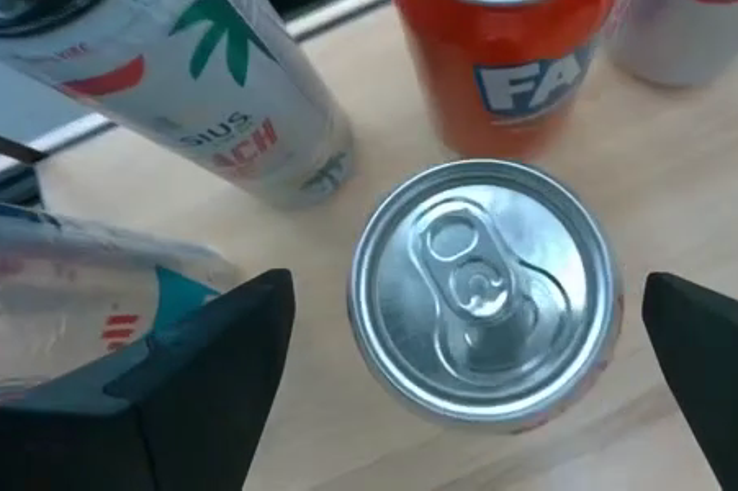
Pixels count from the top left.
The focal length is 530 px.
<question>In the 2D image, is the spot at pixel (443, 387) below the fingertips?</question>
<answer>yes</answer>
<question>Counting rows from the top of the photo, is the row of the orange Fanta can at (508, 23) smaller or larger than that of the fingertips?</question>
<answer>smaller</answer>
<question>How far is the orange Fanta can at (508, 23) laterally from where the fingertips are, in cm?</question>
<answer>right: 1.0</answer>
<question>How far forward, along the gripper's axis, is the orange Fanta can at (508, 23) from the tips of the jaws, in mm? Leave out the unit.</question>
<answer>38</answer>
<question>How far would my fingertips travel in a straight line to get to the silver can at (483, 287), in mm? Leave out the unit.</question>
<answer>3</answer>
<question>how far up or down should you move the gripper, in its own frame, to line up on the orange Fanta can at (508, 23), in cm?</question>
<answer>up: 5.2</answer>
